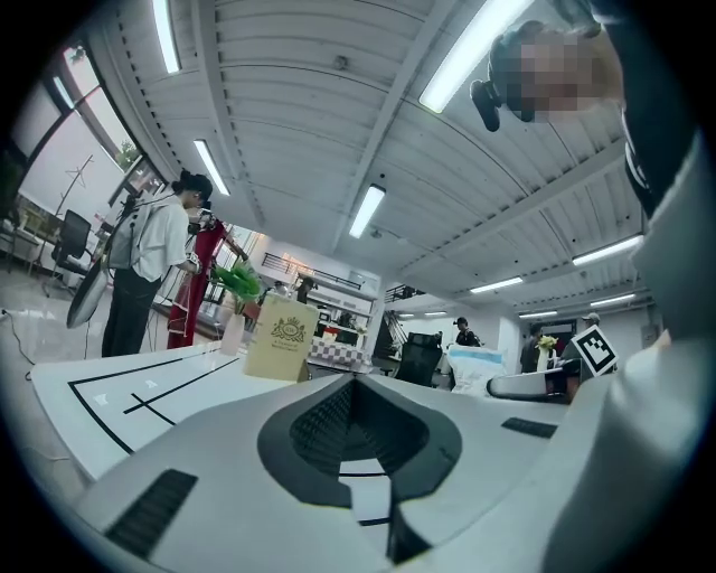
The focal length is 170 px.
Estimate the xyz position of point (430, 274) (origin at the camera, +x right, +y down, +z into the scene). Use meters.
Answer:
(1.943, -0.313, 4.371)

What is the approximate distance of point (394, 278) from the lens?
4.494 m

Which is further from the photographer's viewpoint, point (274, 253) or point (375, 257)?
point (274, 253)

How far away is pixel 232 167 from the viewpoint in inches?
76.91

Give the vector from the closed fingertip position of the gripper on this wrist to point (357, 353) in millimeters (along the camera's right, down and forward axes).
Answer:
(-21, 798, 1952)

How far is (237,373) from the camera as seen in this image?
346 mm

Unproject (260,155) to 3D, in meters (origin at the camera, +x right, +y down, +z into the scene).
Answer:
(-1.465, -1.961, 1.930)

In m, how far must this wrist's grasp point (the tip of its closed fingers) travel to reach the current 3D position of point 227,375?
0.405

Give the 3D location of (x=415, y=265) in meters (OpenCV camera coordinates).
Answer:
(1.376, -0.494, 3.935)

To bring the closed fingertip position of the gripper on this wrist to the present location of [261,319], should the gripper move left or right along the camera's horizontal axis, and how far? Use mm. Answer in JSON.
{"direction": "left", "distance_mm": 258}

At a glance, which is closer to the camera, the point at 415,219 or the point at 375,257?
the point at 415,219

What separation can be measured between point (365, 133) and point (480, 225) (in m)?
2.116

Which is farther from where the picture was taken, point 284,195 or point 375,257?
point 375,257

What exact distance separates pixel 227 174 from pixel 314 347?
3.388 meters

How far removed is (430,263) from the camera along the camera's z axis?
3.481m

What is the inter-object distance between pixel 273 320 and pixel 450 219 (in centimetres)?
284.0

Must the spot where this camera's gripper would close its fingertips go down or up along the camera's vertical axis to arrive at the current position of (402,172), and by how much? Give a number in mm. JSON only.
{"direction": "up", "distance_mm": 1493}

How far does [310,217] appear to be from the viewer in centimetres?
330.7

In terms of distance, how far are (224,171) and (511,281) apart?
580.9cm

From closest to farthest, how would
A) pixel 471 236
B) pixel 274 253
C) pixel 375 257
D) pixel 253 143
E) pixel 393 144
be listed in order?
1. pixel 393 144
2. pixel 253 143
3. pixel 471 236
4. pixel 375 257
5. pixel 274 253

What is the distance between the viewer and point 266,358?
0.393m

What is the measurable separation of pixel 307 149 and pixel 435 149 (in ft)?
5.174

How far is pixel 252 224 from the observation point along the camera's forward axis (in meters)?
3.720

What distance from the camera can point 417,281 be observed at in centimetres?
459.0

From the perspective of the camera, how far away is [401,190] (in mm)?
2157

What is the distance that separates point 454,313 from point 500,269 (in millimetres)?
2582

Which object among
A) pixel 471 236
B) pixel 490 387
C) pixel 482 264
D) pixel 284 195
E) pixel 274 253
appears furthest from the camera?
pixel 274 253
